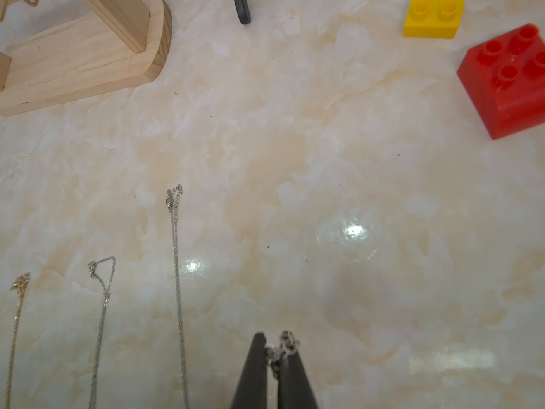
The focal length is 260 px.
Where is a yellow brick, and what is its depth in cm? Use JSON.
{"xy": [437, 4], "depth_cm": 17.2}
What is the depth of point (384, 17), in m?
0.191
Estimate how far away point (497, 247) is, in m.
0.143
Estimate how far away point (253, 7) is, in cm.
23.1
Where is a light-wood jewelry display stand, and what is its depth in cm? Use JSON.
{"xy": [95, 55], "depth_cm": 26.6}
